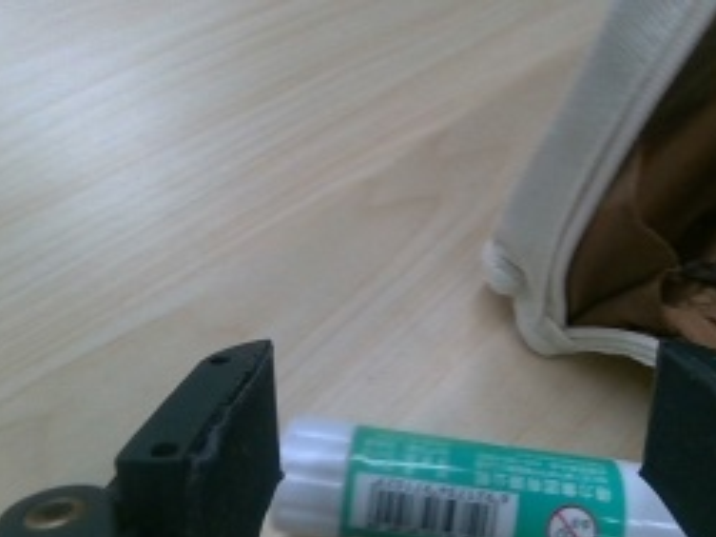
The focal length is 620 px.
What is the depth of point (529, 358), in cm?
17.6
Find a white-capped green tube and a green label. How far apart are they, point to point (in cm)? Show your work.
White-capped green tube: pixel (429, 492), depth ≈ 13.0 cm
Green label: pixel (514, 507), depth ≈ 13.0 cm
Difference in the image plane ≈ 1.8 cm
Depth difference = 13.0 - 13.0 = 0.0 cm
Total distance = √(difference in the image plane² + depth difference²) = √(1.8² + 0.0²) = 1.8 cm
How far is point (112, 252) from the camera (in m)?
0.186
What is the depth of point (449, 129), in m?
0.234
